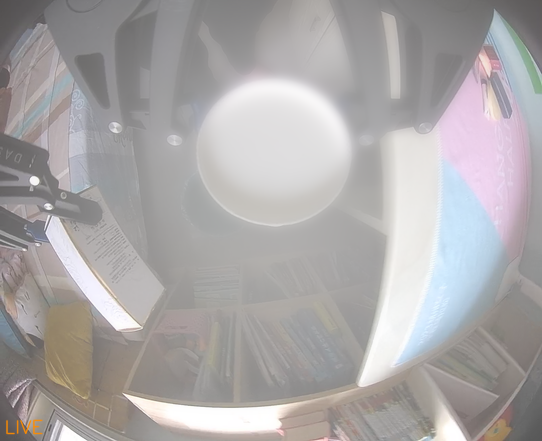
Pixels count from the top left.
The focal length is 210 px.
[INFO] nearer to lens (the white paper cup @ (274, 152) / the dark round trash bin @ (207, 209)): The white paper cup.
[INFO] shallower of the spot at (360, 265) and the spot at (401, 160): The spot at (401, 160).
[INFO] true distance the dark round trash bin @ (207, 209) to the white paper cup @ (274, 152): 0.742 meters.
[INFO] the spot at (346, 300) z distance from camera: 0.650 meters.
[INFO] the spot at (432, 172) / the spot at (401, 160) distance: 0.050 meters.
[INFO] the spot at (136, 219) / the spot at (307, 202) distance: 0.814 meters.
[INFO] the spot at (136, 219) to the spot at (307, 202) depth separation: 0.611 meters.
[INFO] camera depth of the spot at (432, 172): 0.176 meters.
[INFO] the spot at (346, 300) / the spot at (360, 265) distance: 0.232 meters.
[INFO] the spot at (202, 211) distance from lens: 0.741 meters.
